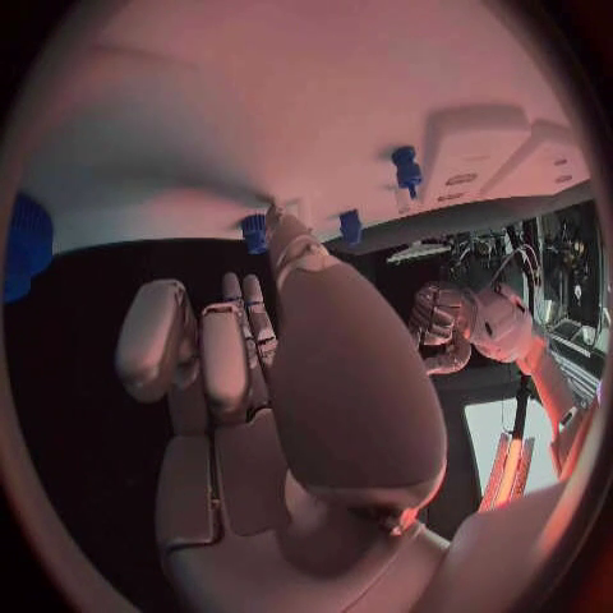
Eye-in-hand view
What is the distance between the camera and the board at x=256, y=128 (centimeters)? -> 4.6 cm
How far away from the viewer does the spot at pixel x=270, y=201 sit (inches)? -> 4.1 in
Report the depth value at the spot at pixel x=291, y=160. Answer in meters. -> 0.069 m
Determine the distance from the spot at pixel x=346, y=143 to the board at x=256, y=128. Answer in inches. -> 1.6 in
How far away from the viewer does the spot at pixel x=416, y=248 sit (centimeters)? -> 121.5 cm
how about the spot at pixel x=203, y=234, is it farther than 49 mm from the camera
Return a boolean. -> true
